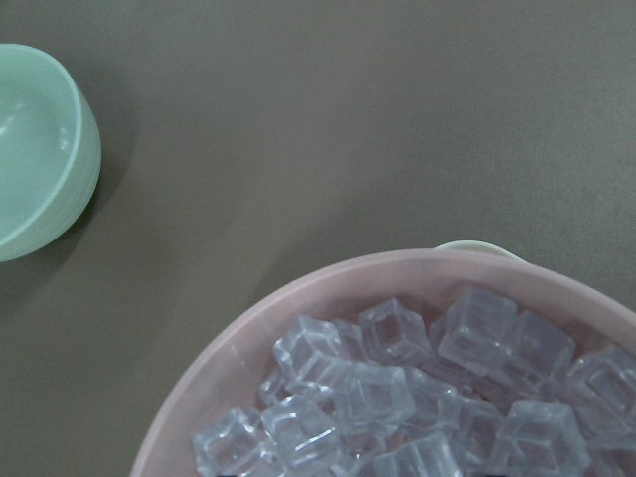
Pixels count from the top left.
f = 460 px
Q1. Estimate the distance between the camera and point 366,92.
a) 47 mm
b) 159 mm
c) 294 mm
d) 86 mm
A1. c) 294 mm

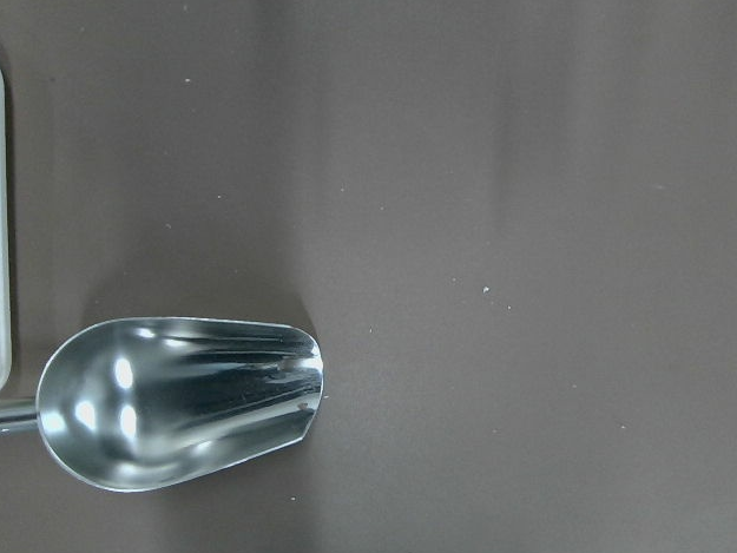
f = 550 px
Q2. Estimate the distance between the camera and the scoop at 188,402.
a) 314 mm
b) 188 mm
A2. a) 314 mm

